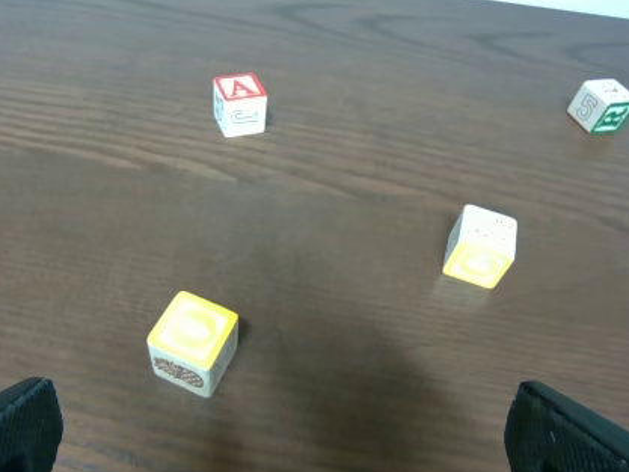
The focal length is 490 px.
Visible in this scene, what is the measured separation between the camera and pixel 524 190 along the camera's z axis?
1.136 feet

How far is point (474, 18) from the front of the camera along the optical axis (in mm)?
521

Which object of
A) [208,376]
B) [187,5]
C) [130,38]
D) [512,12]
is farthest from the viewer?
[512,12]

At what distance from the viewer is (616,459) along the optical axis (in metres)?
0.069

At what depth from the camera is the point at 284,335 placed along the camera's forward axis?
245 mm

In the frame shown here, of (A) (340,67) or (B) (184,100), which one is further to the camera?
(A) (340,67)

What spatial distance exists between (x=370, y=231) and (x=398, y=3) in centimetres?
33.6

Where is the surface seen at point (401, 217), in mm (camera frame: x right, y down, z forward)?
(54, -11, 311)

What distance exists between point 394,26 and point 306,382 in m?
0.383

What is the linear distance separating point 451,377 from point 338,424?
6.3 cm

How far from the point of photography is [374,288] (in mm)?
273

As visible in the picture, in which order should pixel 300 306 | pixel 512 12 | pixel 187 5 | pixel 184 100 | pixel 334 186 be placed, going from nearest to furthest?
1. pixel 300 306
2. pixel 334 186
3. pixel 184 100
4. pixel 187 5
5. pixel 512 12

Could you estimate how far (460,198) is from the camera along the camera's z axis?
33.2cm

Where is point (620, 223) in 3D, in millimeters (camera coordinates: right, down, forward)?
(202, -8, 338)

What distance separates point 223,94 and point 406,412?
0.223 meters

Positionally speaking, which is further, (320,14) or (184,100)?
(320,14)

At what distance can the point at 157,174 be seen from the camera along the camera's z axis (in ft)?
1.005

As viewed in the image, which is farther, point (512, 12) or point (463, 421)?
point (512, 12)

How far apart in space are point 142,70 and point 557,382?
354 mm

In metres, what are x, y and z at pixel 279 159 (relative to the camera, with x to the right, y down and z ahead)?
(-0.024, -0.052, 0.333)

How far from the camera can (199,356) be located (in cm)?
19.8

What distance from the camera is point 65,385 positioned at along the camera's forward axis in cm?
21.2

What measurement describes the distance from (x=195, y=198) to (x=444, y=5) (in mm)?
391
